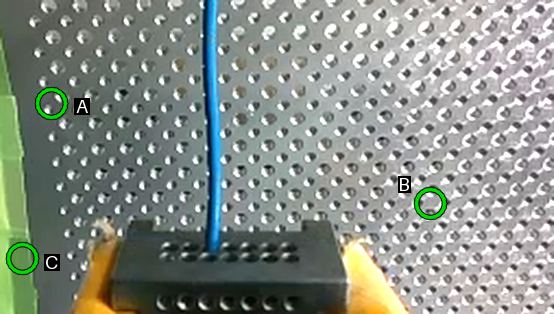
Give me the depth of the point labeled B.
49.6 cm
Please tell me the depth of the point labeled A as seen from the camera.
43.6 cm
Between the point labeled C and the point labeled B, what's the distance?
31.1 cm
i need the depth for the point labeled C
48.8 cm
